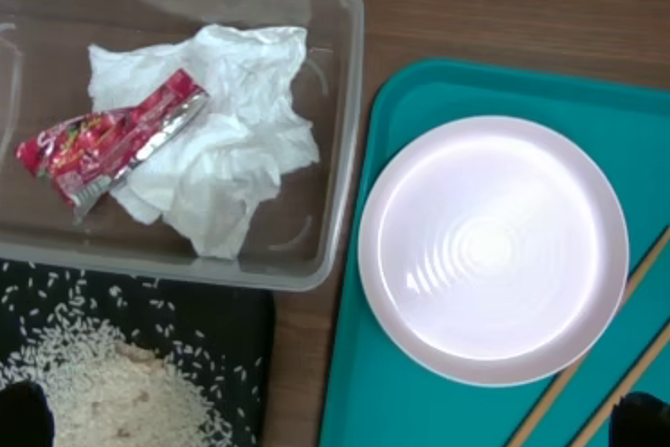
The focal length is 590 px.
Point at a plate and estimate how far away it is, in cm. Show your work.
Pixel: (494, 231)
Edges: (359, 251), (627, 251)
Size in the image = 627 − 359 = 268 px
True size ≈ 18.8 cm
Distance = focal length × true size ÷ size in the image = 590 × 18.8 ÷ 268 = 41.4 cm
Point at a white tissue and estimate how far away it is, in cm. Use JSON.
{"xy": [206, 181], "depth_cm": 41.2}
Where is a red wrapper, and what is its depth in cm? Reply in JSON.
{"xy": [92, 146], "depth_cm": 40.4}
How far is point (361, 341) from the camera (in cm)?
42.2
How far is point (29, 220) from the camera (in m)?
0.435
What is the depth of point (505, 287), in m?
0.421
